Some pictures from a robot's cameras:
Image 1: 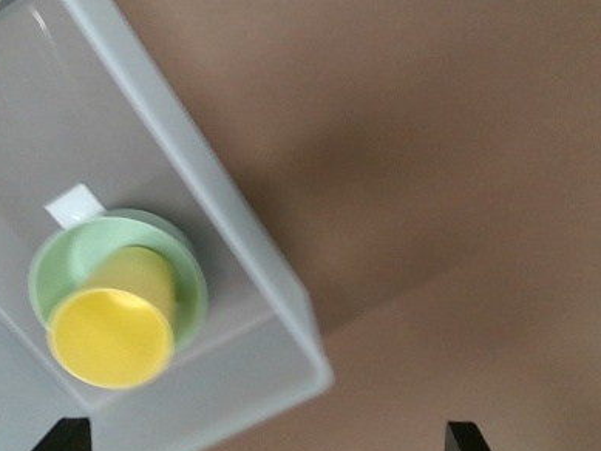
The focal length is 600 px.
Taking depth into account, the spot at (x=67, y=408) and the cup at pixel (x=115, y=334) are 16.1 cm apart.
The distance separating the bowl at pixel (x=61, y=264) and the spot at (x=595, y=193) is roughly 41.3 cm.
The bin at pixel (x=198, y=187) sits 33.6 cm from the camera.
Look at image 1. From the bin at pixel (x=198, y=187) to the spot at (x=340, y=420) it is 29.9 cm.
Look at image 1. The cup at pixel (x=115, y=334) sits 39.0 cm from the camera.
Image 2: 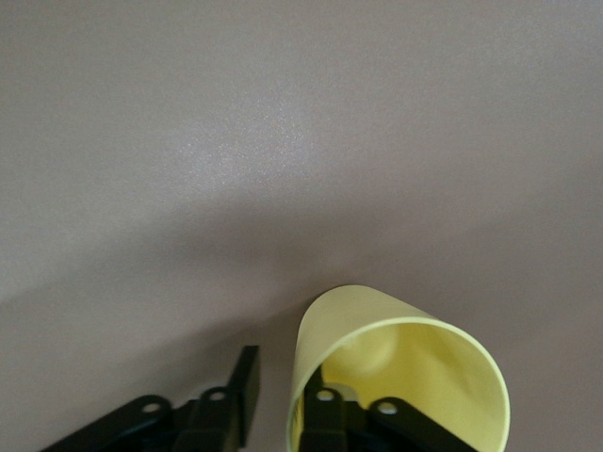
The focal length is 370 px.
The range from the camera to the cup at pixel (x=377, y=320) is 12.6 cm.
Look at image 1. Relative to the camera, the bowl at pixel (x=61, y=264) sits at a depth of 45.2 cm.
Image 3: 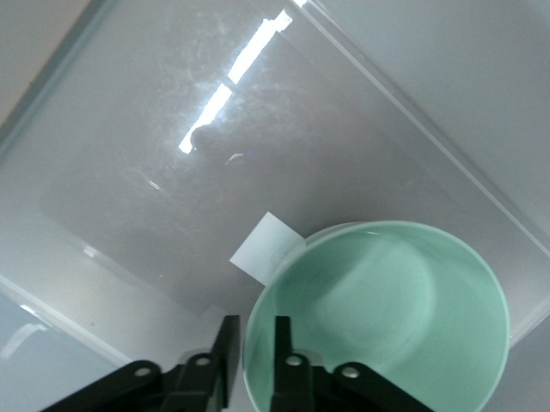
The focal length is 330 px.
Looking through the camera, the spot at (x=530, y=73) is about 17.2 cm away.
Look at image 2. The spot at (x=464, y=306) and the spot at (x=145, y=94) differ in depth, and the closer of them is the spot at (x=145, y=94).
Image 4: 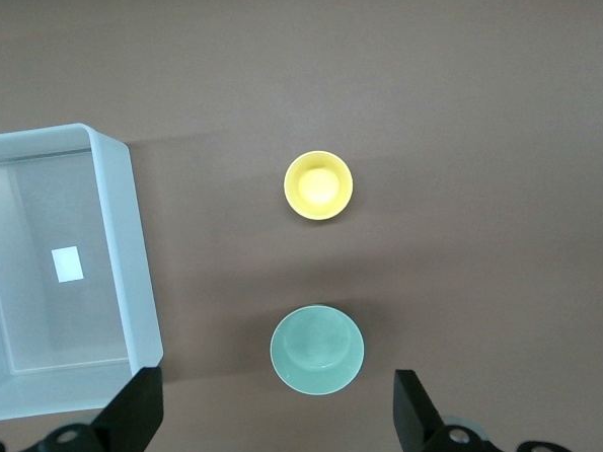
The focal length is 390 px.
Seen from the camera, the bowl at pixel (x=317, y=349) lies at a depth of 55.3 cm.
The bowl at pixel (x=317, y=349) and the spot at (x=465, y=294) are 21.8 cm apart.
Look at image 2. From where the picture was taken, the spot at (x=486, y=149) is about 20.6 cm away.
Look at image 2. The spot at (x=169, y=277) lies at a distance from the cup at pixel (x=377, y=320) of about 11.8 cm.
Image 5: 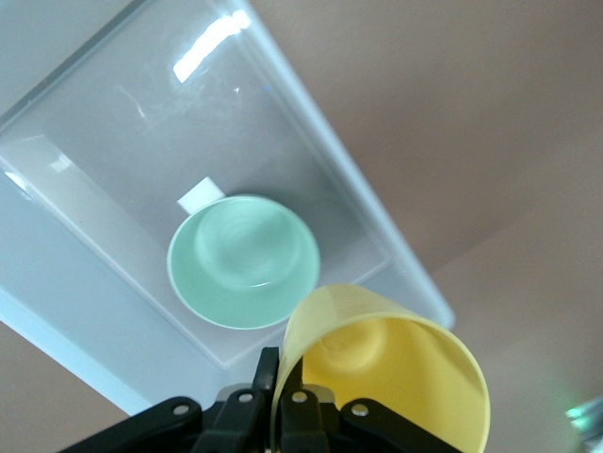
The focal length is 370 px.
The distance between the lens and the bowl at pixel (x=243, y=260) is 34.6 cm.
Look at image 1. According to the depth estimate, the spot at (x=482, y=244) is 47.4 cm from the camera.
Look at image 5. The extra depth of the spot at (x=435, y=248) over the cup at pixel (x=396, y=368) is 16.6 cm.
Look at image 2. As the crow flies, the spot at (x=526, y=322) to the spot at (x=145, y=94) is 25.2 cm.
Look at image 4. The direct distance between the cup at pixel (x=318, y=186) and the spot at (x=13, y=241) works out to 42.5 cm.
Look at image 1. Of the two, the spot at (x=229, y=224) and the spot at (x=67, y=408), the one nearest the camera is the spot at (x=229, y=224).
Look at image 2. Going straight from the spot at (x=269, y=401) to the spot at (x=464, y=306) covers 12.6 cm.
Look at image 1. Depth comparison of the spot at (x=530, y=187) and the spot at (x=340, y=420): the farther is the spot at (x=340, y=420).
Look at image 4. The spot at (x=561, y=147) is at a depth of 51.1 cm.
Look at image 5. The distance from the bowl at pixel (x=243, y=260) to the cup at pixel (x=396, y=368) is 19.2 cm.
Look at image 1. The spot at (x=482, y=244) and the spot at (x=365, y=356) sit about 13.7 cm from each other.
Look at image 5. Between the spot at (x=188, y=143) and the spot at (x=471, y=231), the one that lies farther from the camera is the spot at (x=471, y=231).
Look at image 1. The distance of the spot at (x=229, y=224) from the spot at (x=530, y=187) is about 24.4 cm.
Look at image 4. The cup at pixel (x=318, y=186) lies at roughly 51.9 cm from the camera.
